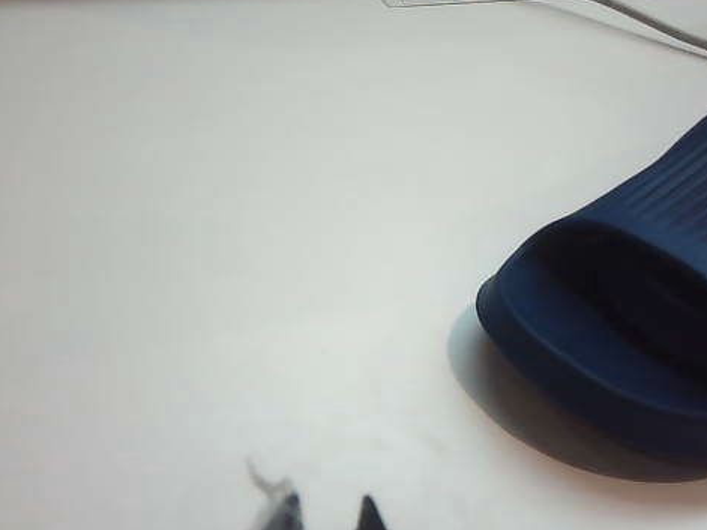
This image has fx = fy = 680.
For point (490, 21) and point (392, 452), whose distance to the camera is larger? Comparing point (392, 452) and point (490, 21), the more distant object is point (490, 21).
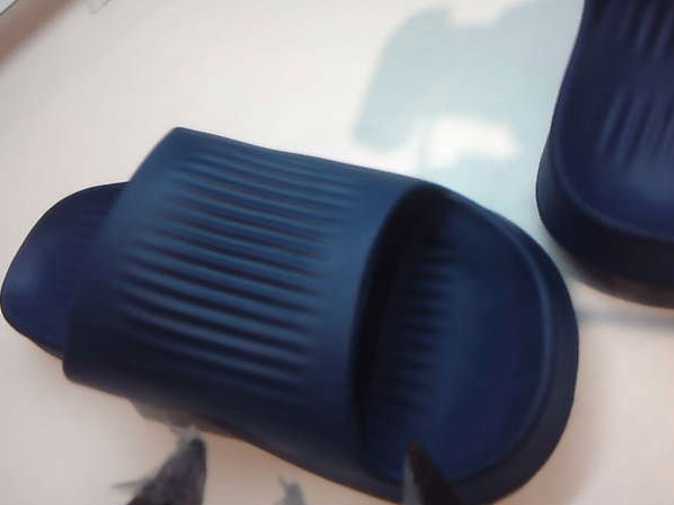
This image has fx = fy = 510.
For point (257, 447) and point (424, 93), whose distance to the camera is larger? Comparing point (424, 93) and point (257, 447), the more distant object is point (424, 93).
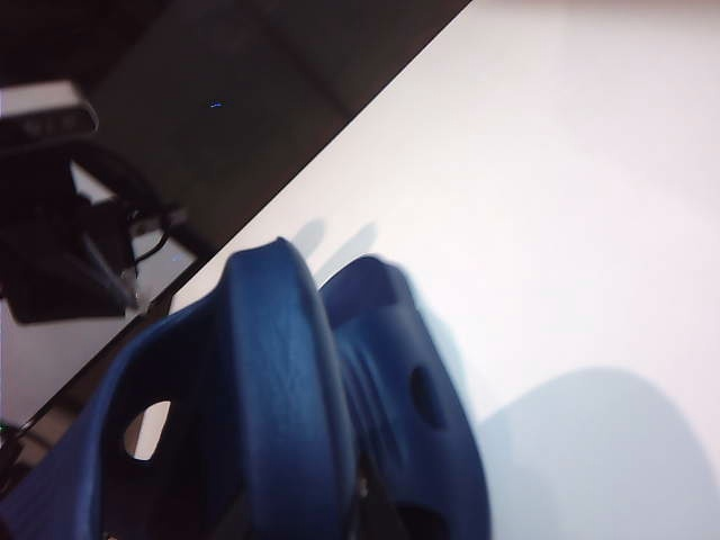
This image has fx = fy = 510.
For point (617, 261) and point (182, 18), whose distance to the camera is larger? Comparing point (182, 18) and point (617, 261), the more distant object is point (182, 18).
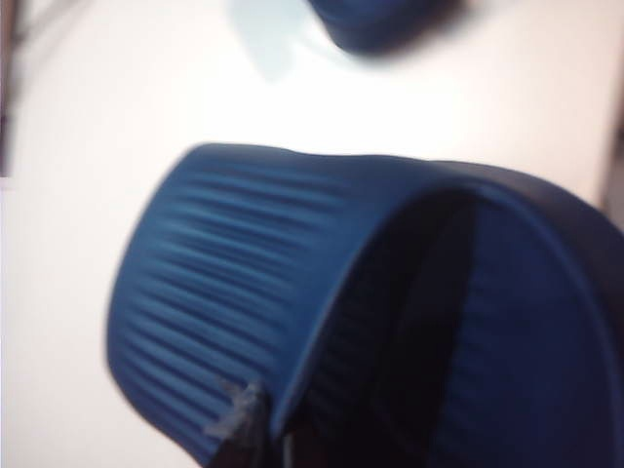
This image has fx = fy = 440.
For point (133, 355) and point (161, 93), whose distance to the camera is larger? Comparing point (161, 93) and point (133, 355), the more distant object is point (161, 93).
